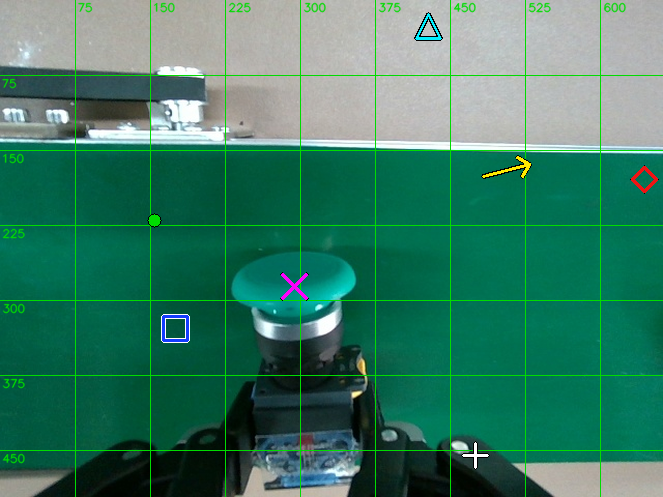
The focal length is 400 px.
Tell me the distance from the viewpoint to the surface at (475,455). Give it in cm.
10.4
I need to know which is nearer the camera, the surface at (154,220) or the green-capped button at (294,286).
green-capped button at (294,286)
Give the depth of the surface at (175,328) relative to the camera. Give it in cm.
16.5
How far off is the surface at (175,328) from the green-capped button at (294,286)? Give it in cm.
6.7
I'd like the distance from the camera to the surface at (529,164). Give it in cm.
14.7
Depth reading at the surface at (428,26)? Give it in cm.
19.5
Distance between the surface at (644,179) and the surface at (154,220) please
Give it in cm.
18.5
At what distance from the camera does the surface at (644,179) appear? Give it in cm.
14.9
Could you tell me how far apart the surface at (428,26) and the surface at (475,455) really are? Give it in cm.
18.8
